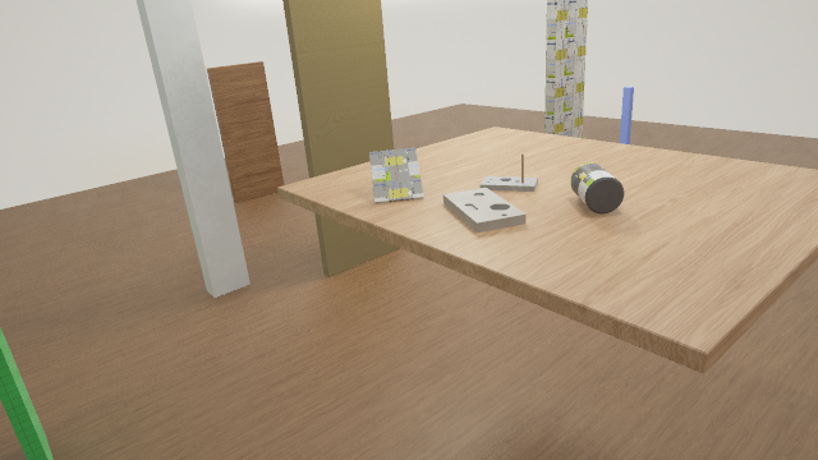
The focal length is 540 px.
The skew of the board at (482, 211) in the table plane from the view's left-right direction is 74°.
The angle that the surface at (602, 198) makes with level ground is 90°.
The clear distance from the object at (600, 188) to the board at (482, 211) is 11.9 cm.
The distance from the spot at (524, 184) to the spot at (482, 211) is 20.4 cm.
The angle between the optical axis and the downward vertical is 68°.
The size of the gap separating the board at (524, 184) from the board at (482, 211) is 3.8 cm.
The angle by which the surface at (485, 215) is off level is 3°.
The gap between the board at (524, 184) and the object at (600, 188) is 8.7 cm.
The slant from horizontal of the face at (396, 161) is 39°.
